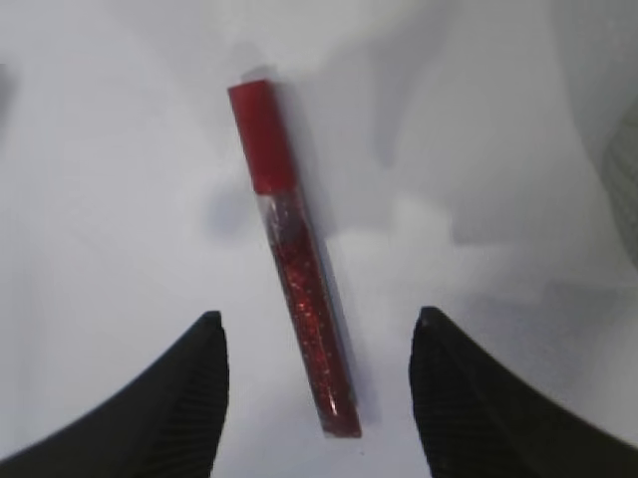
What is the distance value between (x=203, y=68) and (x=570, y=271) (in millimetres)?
132

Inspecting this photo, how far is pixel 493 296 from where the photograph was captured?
0.165 metres

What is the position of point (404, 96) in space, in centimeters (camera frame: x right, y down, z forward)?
(2.5, -3.7, 14.6)

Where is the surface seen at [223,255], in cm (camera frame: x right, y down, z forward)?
(-3.4, 1.2, 17.1)

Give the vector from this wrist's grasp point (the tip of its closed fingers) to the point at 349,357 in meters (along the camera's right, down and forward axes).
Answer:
(0.012, 0.025, 0.059)

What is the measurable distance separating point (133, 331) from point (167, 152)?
0.073 metres

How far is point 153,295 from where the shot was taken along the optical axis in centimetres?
18.0

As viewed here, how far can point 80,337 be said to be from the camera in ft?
0.623

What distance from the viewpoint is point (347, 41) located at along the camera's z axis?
0.142 m

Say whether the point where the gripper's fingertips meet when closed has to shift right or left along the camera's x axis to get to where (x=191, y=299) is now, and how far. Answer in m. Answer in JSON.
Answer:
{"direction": "left", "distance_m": 0.046}

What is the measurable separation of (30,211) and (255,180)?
86 millimetres

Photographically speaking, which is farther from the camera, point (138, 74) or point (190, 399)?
point (138, 74)

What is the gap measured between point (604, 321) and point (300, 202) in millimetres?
108

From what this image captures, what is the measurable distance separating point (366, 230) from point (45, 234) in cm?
11.4

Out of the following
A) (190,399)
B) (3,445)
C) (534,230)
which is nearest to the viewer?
(190,399)

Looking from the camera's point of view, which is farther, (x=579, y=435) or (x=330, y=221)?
(x=330, y=221)

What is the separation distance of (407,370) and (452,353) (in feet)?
0.299

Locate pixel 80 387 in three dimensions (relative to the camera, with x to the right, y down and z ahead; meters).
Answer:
(-0.097, 0.068, 0.199)

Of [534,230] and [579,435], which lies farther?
[534,230]

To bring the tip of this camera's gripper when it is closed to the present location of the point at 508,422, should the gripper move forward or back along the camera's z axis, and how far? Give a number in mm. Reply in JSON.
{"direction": "back", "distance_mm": 50}

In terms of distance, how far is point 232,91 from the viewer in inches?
5.58

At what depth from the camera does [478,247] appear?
0.160 m

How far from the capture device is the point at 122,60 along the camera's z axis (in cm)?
15.1

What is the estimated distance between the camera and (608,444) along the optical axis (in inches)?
2.57

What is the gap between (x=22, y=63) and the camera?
0.507ft

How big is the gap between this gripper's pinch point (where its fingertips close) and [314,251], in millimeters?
43

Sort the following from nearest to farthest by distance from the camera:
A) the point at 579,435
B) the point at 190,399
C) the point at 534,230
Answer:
the point at 579,435 < the point at 190,399 < the point at 534,230
